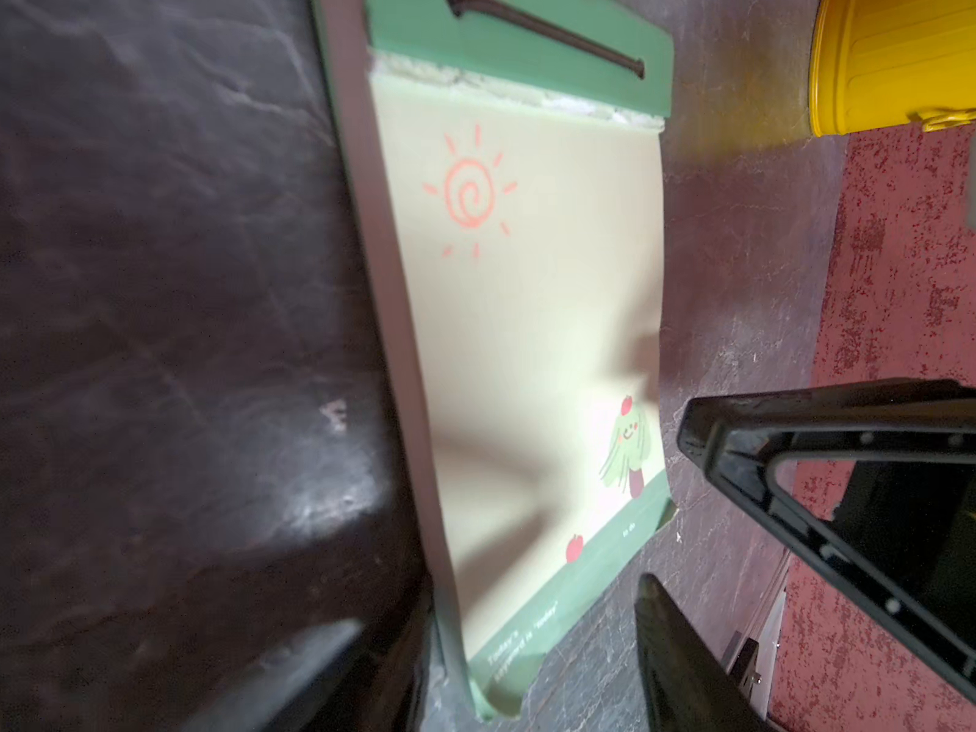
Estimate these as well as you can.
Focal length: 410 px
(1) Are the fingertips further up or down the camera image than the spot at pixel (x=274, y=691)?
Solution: up
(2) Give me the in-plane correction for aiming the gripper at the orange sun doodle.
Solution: 1.1 centimeters left; 8.0 centimeters up
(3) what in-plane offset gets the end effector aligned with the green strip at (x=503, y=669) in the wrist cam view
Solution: 0.8 centimeters left; 2.1 centimeters down
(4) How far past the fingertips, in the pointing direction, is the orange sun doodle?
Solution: approximately 1.8 centimeters
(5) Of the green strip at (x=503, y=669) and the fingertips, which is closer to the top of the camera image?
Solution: the fingertips
